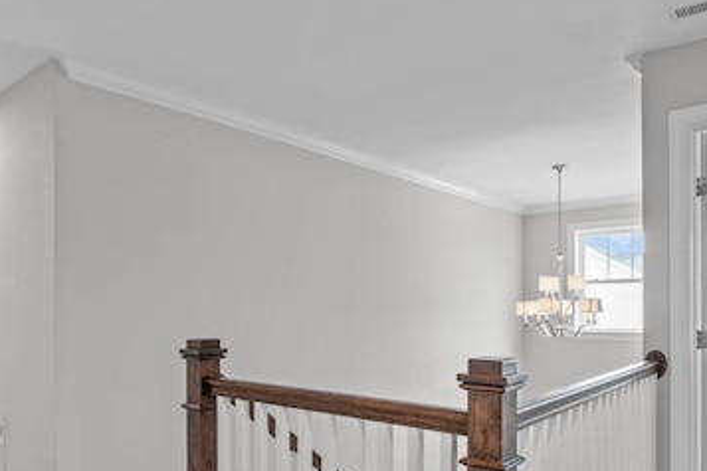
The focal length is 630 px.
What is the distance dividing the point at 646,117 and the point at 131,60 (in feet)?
8.17

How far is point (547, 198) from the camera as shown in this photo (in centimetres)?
704

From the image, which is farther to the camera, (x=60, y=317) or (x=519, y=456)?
(x=60, y=317)

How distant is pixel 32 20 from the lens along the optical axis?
2.74 meters

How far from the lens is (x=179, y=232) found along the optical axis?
3576 mm

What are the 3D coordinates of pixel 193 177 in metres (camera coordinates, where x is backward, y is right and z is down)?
(-3.70, -0.94, -0.33)

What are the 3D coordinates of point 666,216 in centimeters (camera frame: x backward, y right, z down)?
(-292, 143, -8)

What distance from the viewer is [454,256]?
20.5 feet

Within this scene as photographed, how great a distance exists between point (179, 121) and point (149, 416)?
167 centimetres

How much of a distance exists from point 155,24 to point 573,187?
4.70m

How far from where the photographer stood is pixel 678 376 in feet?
9.12

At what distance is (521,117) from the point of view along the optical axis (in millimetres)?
4192

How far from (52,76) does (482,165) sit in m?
3.49

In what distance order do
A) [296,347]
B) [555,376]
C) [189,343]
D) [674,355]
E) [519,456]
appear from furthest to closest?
[555,376] > [296,347] > [674,355] > [189,343] > [519,456]

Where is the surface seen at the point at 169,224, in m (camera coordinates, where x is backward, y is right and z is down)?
(-3.53, -1.03, -0.05)

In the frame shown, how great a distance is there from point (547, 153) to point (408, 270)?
150 centimetres

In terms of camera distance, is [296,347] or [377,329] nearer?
[296,347]

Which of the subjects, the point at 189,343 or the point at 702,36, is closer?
the point at 189,343

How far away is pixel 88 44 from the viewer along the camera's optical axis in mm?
2970

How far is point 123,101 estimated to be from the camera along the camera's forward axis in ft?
11.1

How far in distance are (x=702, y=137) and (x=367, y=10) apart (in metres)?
1.61

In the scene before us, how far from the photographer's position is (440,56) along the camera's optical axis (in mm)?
3197

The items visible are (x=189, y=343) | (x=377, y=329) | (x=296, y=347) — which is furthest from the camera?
(x=377, y=329)
